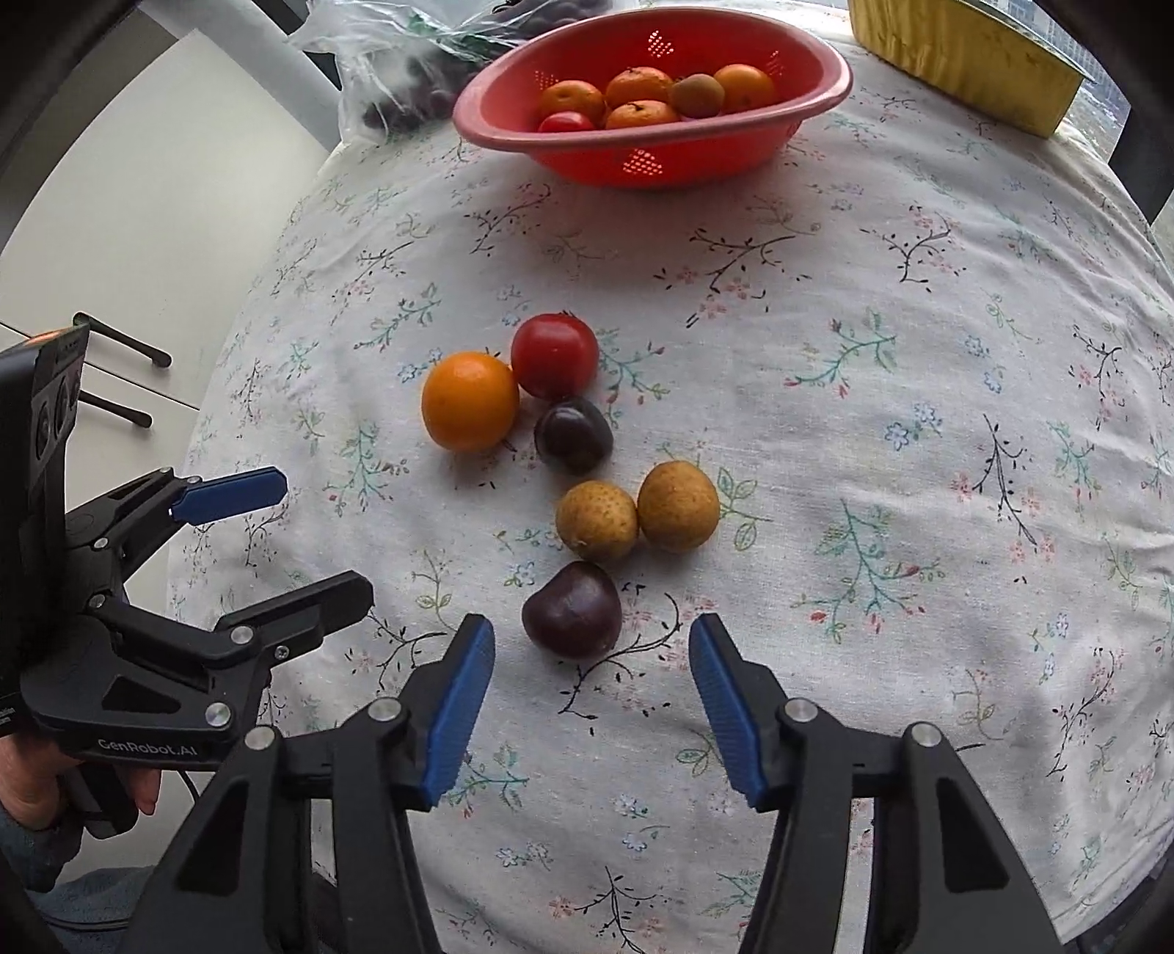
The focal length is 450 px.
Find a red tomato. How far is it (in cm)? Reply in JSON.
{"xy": [556, 349], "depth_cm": 14.3}
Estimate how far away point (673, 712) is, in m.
0.131
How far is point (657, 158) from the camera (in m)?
0.136
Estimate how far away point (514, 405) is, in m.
0.153
